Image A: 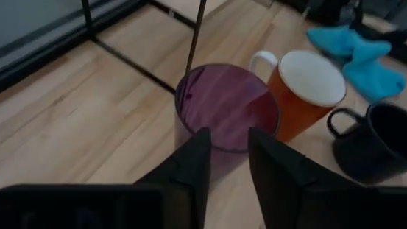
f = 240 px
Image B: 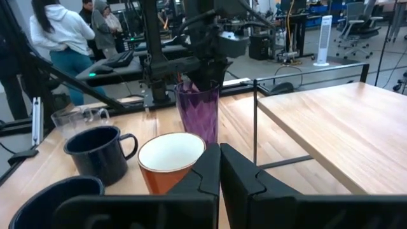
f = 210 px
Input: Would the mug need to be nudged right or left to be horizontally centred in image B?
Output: right
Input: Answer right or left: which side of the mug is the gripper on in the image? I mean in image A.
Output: left
